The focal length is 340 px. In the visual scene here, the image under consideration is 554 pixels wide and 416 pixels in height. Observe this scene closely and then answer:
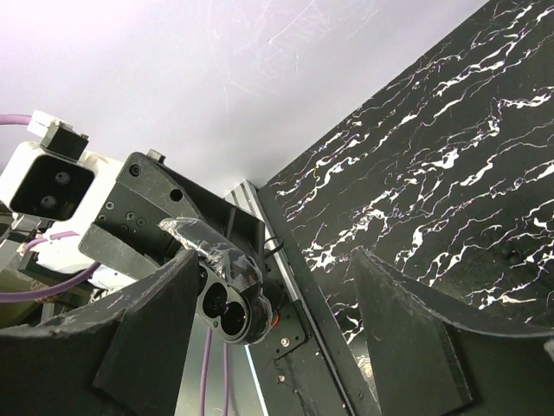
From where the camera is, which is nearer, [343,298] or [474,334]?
[474,334]

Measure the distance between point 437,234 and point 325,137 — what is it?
12.86 inches

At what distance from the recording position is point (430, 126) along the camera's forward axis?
588mm

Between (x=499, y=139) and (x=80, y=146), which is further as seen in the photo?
(x=499, y=139)

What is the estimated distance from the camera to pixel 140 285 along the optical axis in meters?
0.101

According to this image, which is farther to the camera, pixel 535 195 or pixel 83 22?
pixel 83 22

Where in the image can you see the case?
(227, 302)

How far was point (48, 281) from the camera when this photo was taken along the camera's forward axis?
1.516 ft

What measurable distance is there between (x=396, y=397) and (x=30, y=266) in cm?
49.9

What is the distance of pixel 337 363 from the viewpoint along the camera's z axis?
19.73 inches

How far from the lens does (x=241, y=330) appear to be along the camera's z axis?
0.149 metres

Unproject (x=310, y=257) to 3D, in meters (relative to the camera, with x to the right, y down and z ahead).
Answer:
(0.054, 0.083, 0.609)

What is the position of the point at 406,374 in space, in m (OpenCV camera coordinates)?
(0.033, 0.042, 0.087)

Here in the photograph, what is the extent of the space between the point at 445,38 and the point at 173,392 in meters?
0.770

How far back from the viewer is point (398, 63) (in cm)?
69.7

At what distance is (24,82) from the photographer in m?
0.540

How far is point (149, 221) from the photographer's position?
9.04 inches

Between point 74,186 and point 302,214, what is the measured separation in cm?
47.7
